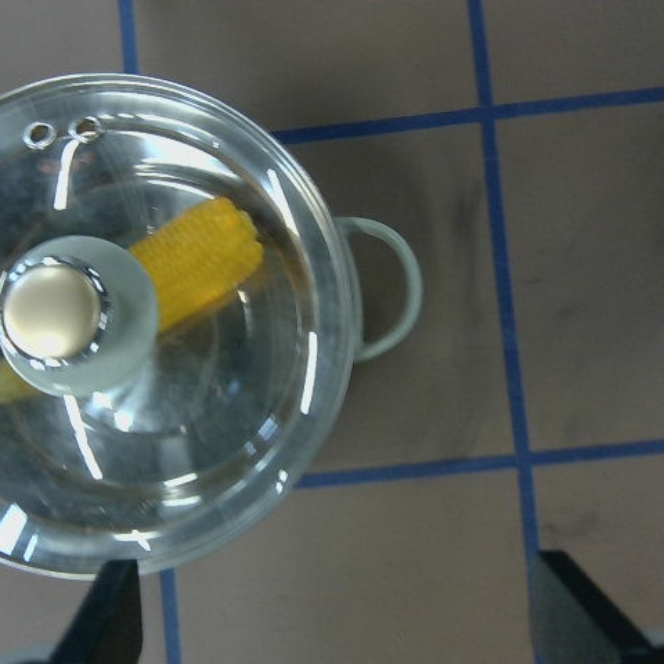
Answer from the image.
What side-to-side motion aligns the claw with the corn located at 204,252?
a. left by 5cm
b. right by 5cm
a
I want to touch the lid located at 105,204. How should I move, in my own frame?
a. left by 11cm, down by 11cm and forward by 20cm
b. right by 11cm, down by 11cm and forward by 20cm
c. right by 11cm, up by 11cm and forward by 20cm
d. left by 11cm, up by 11cm and forward by 20cm
d
Along the approach direction, how far is the corn located at 204,252 past the fingertips?
a. 17cm
b. 11cm
a
The corn located at 204,252 relative to the end effector axis, up/down, as seen from the wrist camera?
a. up by 8cm
b. down by 8cm
a
